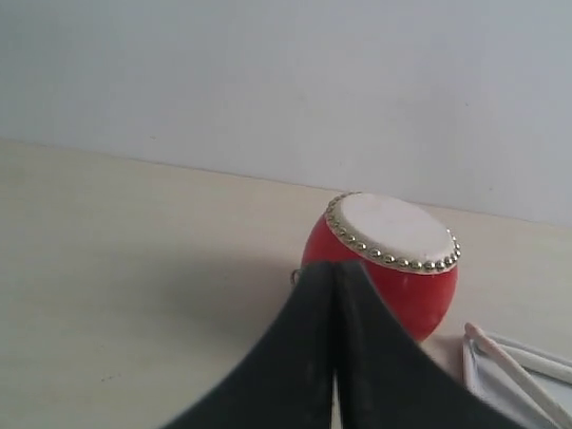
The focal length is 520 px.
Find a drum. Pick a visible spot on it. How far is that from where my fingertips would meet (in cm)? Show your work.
Where the fingertips would meet: at (334, 299), depth ≈ 12.0 cm
Drum: at (407, 250), depth ≈ 41.5 cm
Forward = object depth - fingertip depth = 41.5 - 12.0 = 29.5 cm
Right of the fingertips ≈ 6.3 cm
Down from the fingertips ≈ 4.0 cm
Total distance = sqrt(forward^2 + right^2 + down^2) = sqrt(29.5^2 + 6.3^2 + 4.0^2) = 30.4 cm
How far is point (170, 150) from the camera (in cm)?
67.0
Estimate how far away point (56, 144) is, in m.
0.639
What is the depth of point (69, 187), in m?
0.568
